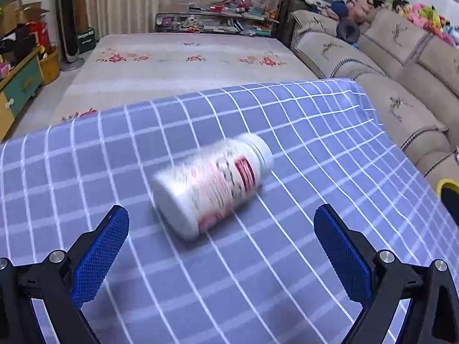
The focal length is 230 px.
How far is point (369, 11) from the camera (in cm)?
157.1
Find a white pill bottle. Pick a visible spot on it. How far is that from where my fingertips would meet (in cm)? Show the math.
Where the fingertips would meet: pixel (218, 205), depth: about 13.1 cm
White pill bottle: pixel (213, 185), depth: about 13.2 cm
Ahead = object depth - fingertip depth = 13.2 - 13.1 = 0.1 cm
Right of the fingertips: about -0.3 cm
Down from the fingertips: about -1.2 cm
Distance = sqrt(ahead^2 + right^2 + down^2) = sqrt(0.1^2 + (-0.3)^2 + (-1.2)^2) = 1.2 cm
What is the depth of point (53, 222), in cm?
12.9
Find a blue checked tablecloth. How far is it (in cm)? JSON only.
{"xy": [258, 291], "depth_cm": 12.3}
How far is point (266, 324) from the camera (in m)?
0.108
